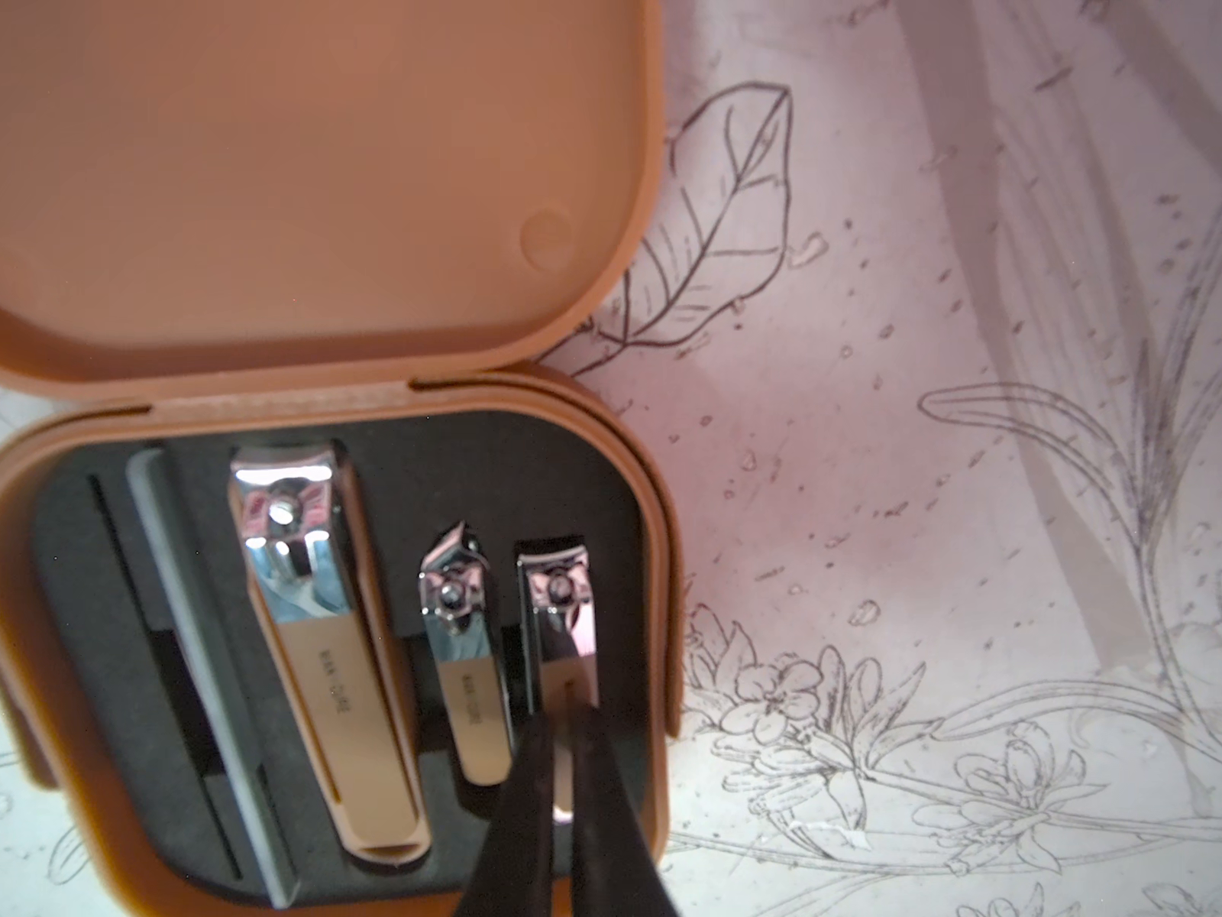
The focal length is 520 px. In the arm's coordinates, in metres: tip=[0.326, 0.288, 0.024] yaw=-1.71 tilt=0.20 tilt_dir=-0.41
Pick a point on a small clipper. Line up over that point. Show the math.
Small clipper: pixel (454, 568)
Spot straight below the gripper: (565, 740)
Offset right in the image: about -0.018 m
Offset up in the image: about 0.034 m
Image right, in the arm's axes = (cos(yaw), sin(yaw)) = (cos(-1.71), sin(-1.71)) = (-0.139, -0.990)
Image up, in the arm's axes = (-sin(yaw), cos(yaw)) = (0.990, -0.139)
Move = offset right * image right + offset up * image up = -0.018 * (-0.139, -0.990) + 0.034 * (0.990, -0.139) = (0.036, 0.013) m
New position = tip + move = (0.326, 0.288) + (0.036, 0.013) = (0.362, 0.301) m
Length of the move = sqrt(0.036^2 + 0.013^2) = 0.038 m
Lined up to begin with (within 0.02 m)? 0.038 >= 0.02, so no
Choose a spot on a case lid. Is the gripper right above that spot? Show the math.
Case lid: pixel (158, 199)
Spot straight below the gripper: (565, 740)
Offset right in the image: about -0.057 m
Offset up in the image: about 0.086 m
Image right, in the arm's axes = (cos(yaw), sin(yaw)) = (cos(-1.71), sin(-1.71)) = (-0.139, -0.990)
Image up, in the arm's axes = (-sin(yaw), cos(yaw)) = (0.990, -0.139)
Move = offset right * image right + offset up * image up = -0.057 * (-0.139, -0.990) + 0.086 * (0.990, -0.139) = (0.093, 0.044) m
New position = tip + move = (0.326, 0.288) + (0.093, 0.044) = (0.419, 0.332) m
Length of the move = sqrt(0.093^2 + 0.044^2) = 0.103 m
Lined up (within 0.02 m)? 0.103 >= 0.02, so no
